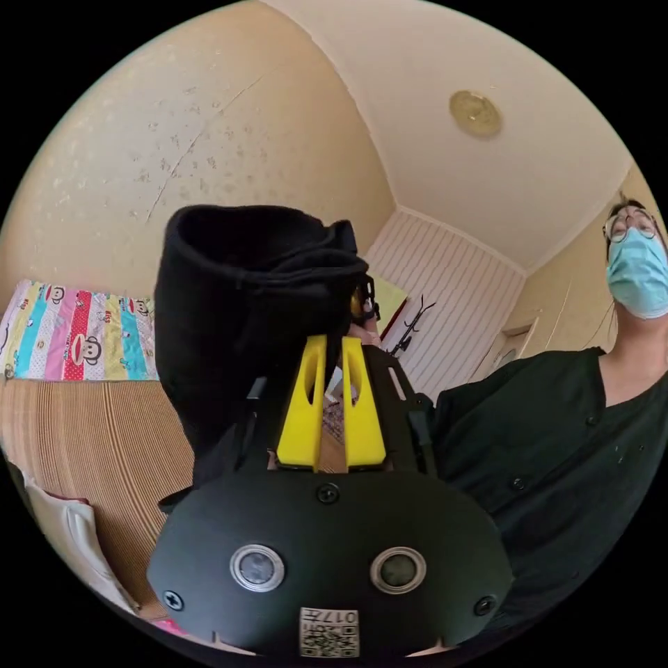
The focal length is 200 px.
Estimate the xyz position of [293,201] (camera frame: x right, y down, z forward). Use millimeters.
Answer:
(-449, -1411, 1675)

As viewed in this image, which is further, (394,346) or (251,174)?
(394,346)

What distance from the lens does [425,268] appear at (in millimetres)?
2789

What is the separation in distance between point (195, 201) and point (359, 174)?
1947 millimetres

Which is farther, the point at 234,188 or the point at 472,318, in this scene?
the point at 472,318

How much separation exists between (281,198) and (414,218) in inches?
95.19

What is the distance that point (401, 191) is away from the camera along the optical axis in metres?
2.557

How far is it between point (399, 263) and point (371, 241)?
604 millimetres

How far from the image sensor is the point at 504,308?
2.258 metres

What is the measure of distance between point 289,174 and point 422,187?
1993 millimetres

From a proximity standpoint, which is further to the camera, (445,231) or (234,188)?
(445,231)

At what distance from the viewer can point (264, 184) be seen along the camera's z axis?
134.8 cm

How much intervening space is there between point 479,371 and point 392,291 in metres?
1.735

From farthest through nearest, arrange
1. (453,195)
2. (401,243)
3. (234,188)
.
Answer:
(401,243) → (453,195) → (234,188)

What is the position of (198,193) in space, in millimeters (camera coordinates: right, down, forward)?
(-1058, -1114, 999)

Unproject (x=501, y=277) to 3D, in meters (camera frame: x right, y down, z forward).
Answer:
(2.506, -0.950, 2.286)

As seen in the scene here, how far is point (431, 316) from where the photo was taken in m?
2.722

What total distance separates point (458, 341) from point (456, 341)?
0.032m

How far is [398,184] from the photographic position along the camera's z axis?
243.3cm

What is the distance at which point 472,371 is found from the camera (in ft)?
7.982

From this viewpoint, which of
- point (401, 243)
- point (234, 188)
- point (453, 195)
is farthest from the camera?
point (401, 243)

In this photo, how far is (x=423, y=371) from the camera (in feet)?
8.990

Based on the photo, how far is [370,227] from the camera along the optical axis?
2.807 meters
